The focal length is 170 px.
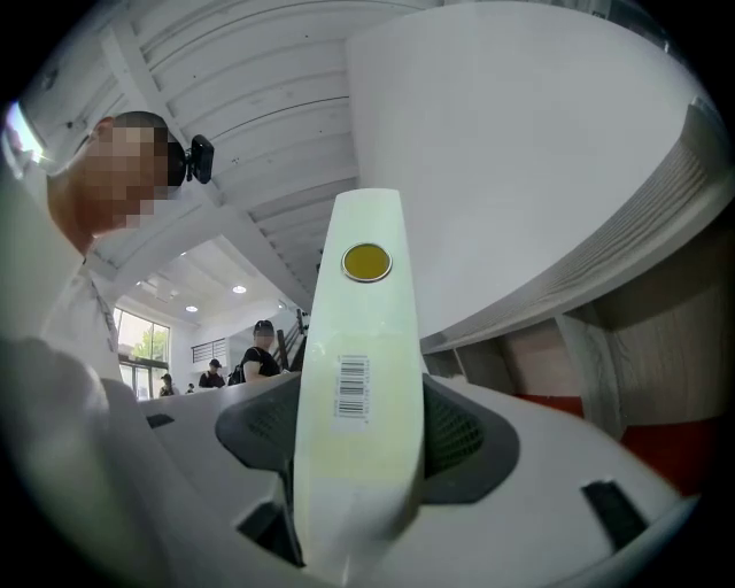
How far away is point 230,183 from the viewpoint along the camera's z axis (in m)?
1.131

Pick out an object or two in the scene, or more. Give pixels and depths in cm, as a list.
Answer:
- barcode sticker (351,388): 7.6 cm

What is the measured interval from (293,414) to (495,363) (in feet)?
1.751

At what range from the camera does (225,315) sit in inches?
245.32

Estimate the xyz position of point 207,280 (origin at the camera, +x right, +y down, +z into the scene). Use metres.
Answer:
(-6.147, -0.385, 5.235)

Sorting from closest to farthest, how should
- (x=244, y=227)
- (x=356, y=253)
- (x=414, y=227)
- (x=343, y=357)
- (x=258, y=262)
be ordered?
(x=343, y=357) < (x=356, y=253) < (x=414, y=227) < (x=244, y=227) < (x=258, y=262)

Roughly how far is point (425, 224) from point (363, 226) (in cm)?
62.3

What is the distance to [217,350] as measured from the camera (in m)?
5.700

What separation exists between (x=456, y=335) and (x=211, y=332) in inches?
349.20

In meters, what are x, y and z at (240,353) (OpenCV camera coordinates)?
(-2.527, 1.243, 2.888)

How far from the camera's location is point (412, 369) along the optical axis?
80 millimetres

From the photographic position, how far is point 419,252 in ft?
2.542

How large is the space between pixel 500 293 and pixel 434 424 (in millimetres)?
441

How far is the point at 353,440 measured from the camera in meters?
0.065

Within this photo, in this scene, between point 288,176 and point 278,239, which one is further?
point 278,239

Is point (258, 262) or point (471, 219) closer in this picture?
point (471, 219)

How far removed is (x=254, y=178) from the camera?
3.945 ft

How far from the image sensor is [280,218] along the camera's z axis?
1.707 metres
